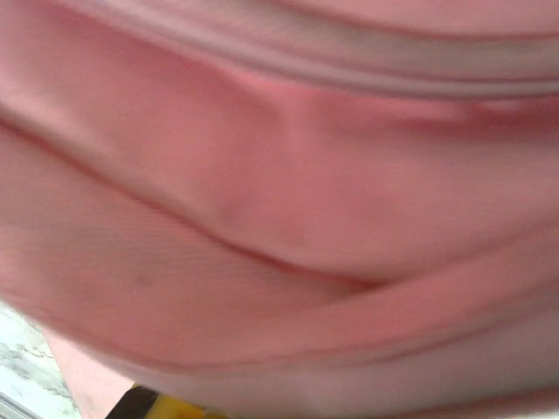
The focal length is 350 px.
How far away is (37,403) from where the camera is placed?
26.9cm

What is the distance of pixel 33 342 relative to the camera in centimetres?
23.4

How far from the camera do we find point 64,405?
26.0 cm

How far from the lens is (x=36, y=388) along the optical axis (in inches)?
10.23

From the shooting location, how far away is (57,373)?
0.243m

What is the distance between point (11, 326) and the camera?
23.3cm

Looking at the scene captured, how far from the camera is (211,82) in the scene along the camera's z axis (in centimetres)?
13.9
